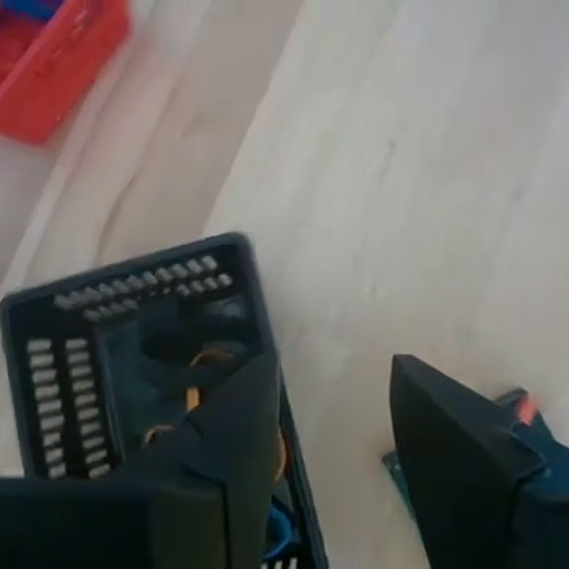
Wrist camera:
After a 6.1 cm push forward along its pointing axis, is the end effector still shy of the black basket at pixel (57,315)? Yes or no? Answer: Yes.
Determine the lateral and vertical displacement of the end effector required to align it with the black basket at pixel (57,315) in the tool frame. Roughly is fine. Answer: Left by 12 cm, then down by 4 cm.
